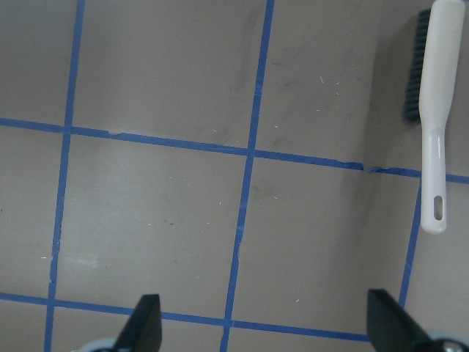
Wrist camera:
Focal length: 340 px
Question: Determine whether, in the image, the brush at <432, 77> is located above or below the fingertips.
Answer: above

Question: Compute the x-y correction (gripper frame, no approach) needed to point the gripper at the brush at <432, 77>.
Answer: right by 21.6 centimeters; up by 14.9 centimeters

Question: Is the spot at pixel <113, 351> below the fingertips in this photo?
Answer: yes

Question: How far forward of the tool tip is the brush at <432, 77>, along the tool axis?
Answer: 25.5 centimeters

